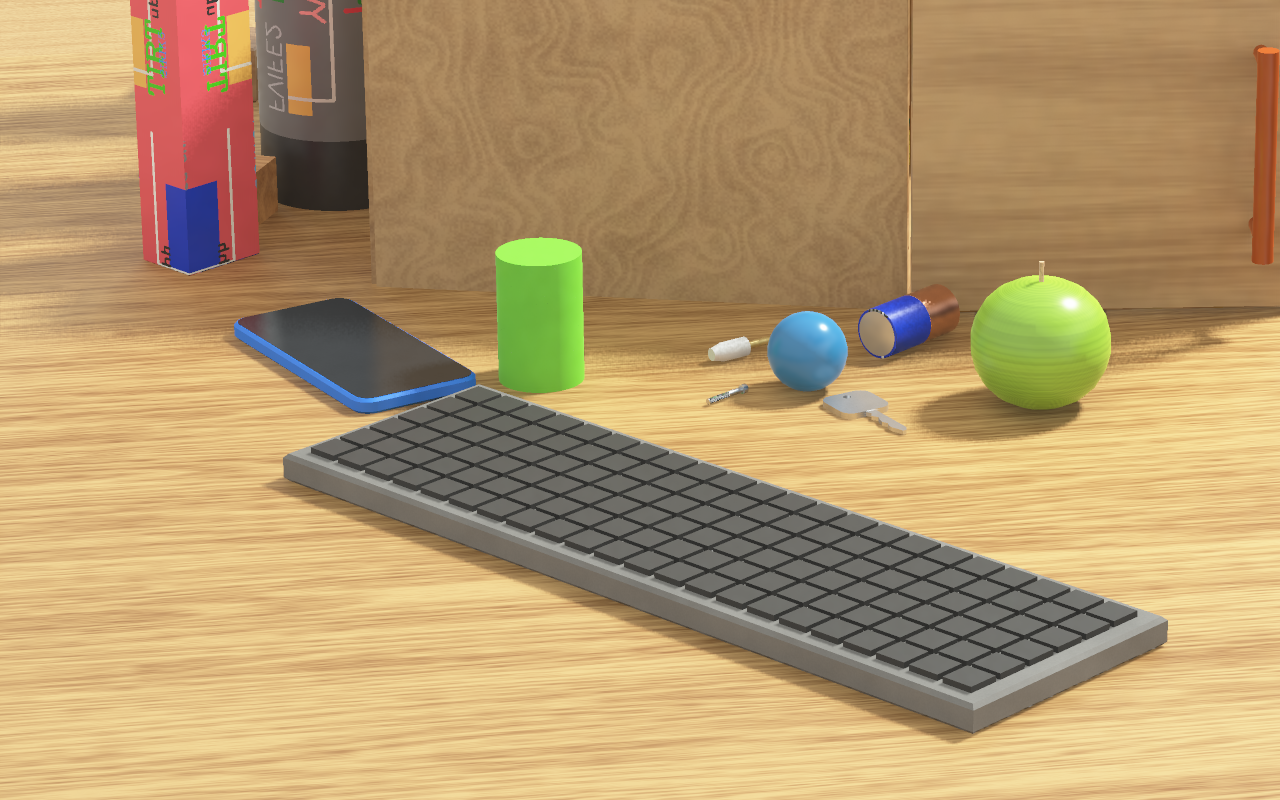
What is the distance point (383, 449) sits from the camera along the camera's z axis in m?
2.446

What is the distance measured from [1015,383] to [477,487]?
0.281 metres

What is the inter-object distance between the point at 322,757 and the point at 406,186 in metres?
0.590

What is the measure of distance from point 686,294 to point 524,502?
1.084 ft

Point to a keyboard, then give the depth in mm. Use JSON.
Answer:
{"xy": [732, 556], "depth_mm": 2318}

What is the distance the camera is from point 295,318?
264.5cm

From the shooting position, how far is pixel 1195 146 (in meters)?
2.625

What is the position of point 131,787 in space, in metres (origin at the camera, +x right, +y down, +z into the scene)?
(-0.211, 0.161, 2.136)

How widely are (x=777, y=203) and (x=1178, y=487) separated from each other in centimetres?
32.5

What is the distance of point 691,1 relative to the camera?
103.44 inches

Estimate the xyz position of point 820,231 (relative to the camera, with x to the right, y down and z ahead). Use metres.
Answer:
(0.093, -0.087, 2.659)

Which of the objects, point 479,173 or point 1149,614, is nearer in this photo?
point 1149,614

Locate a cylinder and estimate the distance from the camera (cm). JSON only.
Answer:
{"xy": [540, 315], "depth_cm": 254.7}

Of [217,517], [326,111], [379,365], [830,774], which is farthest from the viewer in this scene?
[326,111]

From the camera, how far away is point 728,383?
2570 millimetres

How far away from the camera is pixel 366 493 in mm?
2414

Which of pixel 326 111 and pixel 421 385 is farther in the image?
pixel 326 111

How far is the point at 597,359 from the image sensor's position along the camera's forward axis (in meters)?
2.605

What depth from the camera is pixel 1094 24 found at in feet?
8.535
